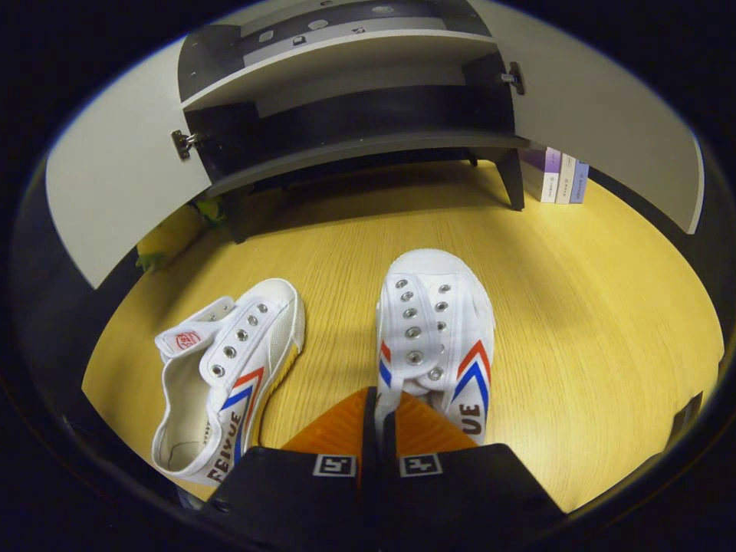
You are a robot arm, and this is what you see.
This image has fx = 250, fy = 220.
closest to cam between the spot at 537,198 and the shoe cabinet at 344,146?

The shoe cabinet at 344,146

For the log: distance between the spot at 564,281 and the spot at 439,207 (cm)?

Approximately 21.6 cm

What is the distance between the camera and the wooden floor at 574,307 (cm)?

Approximately 17.2 cm

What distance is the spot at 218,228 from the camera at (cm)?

Approximately 44.5 cm

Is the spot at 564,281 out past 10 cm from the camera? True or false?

True

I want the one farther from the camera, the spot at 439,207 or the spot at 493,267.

The spot at 439,207

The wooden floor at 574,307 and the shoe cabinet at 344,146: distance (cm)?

Approximately 33.5 cm

